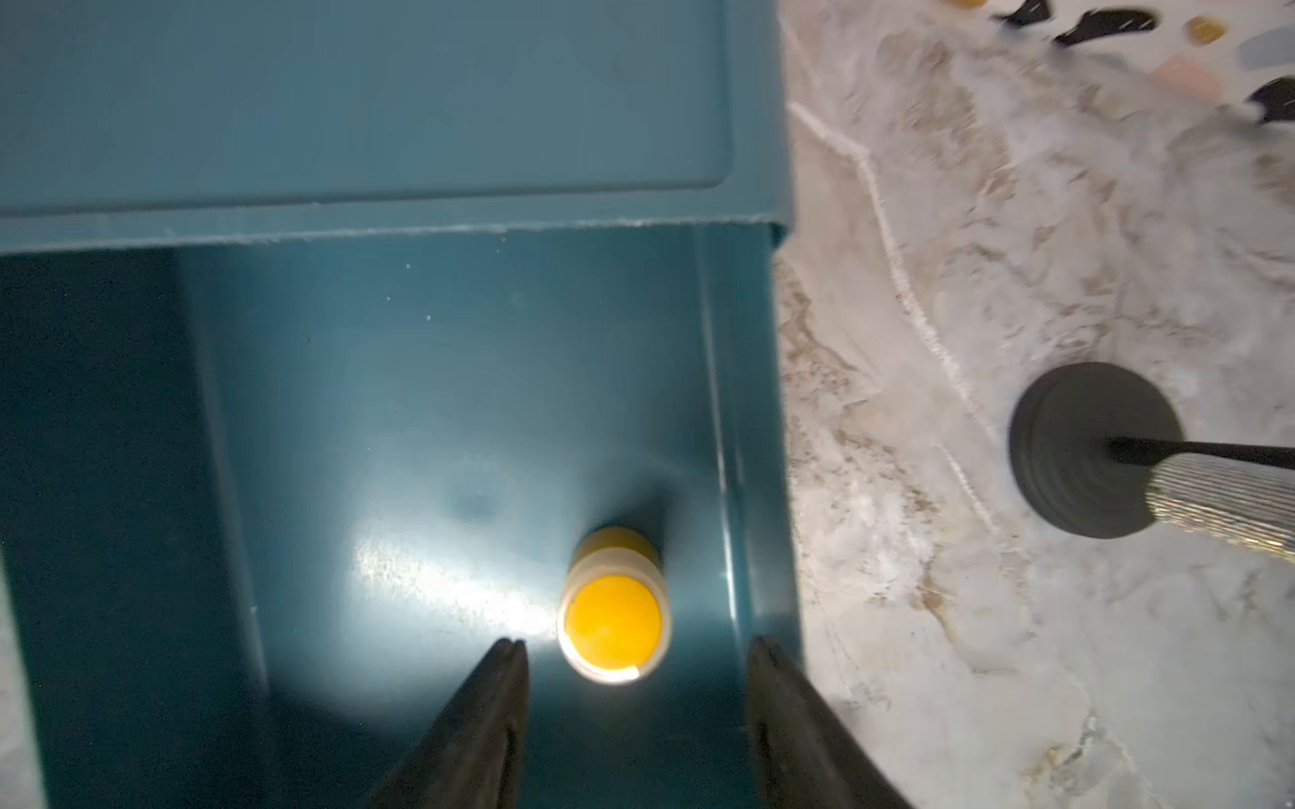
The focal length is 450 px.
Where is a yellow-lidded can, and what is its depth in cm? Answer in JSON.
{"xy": [614, 613], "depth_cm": 13.0}
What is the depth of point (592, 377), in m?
0.160
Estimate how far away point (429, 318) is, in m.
0.158
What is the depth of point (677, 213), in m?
0.089
